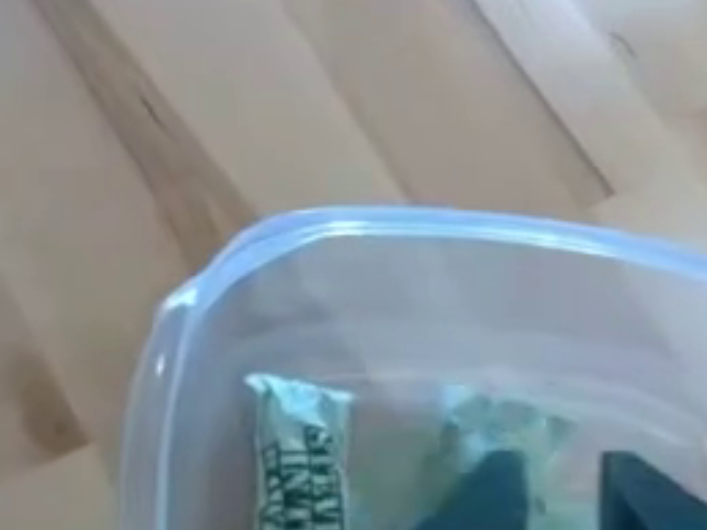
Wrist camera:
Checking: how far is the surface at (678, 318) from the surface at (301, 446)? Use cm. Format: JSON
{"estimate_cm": 10.7}

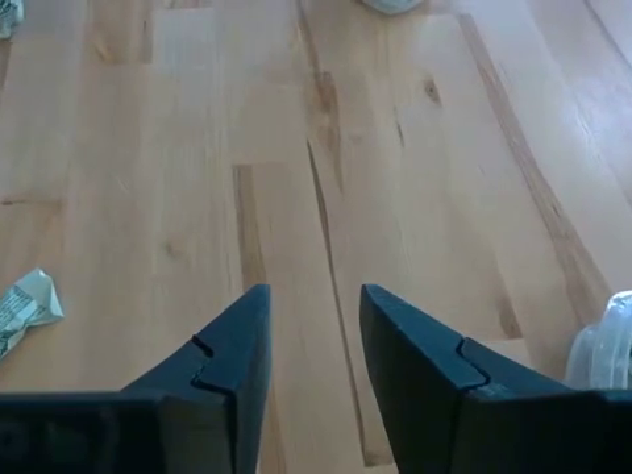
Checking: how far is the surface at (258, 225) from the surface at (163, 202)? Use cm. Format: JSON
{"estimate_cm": 5.2}

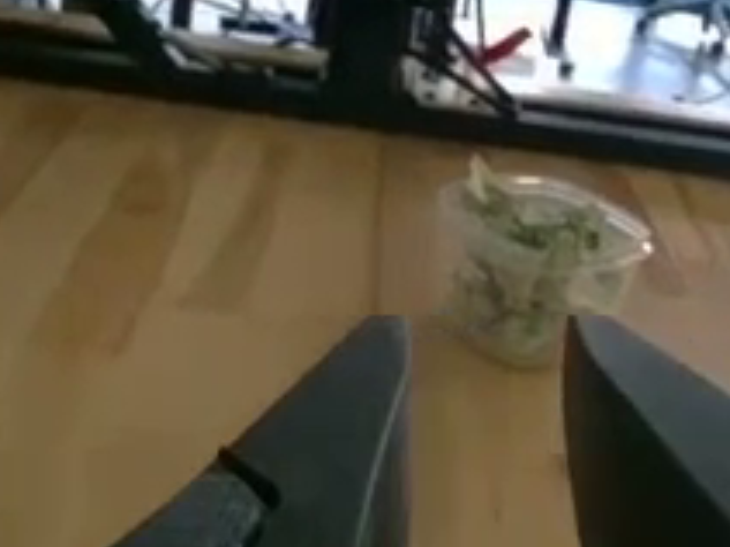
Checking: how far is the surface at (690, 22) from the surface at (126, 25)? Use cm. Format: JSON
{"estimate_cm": 408.7}

